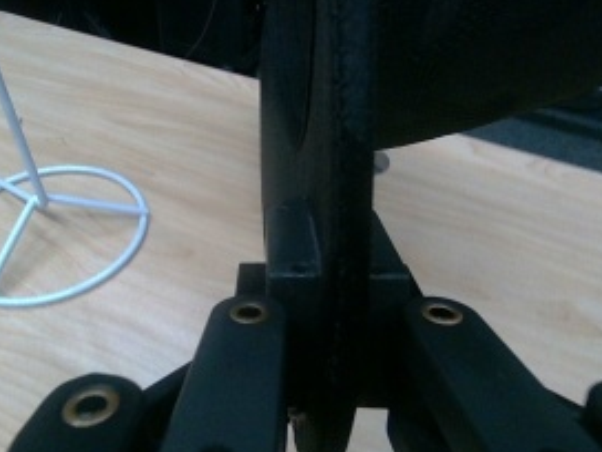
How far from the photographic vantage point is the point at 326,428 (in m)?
0.08

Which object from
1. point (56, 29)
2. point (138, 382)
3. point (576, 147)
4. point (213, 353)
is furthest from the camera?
point (576, 147)

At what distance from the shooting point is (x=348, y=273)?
0.07 metres

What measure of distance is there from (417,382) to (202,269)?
25.6cm

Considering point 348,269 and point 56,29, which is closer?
point 348,269

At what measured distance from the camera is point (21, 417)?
9.09 inches

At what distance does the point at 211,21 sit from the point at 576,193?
1437mm

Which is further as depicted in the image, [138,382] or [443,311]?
[138,382]

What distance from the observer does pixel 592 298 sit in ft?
1.07

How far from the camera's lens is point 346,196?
65 millimetres

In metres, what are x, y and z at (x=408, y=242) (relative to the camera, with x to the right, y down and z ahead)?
(0.076, 0.012, 0.349)

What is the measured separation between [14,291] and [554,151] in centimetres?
159.7

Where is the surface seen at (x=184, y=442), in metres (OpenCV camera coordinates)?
(-0.012, 0.023, 0.050)

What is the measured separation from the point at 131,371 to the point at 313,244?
0.681 feet

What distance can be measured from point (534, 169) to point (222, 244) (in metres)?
0.28

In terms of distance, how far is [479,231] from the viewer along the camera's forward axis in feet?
1.20

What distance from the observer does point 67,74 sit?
49.6cm

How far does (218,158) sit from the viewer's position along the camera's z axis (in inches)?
15.93

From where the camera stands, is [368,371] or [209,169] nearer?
[368,371]

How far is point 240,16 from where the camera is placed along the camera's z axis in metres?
1.61

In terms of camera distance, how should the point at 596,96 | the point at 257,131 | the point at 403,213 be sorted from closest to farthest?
the point at 403,213, the point at 257,131, the point at 596,96

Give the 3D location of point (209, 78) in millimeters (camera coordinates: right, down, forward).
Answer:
(-99, -159, 510)

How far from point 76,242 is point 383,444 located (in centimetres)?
23.0
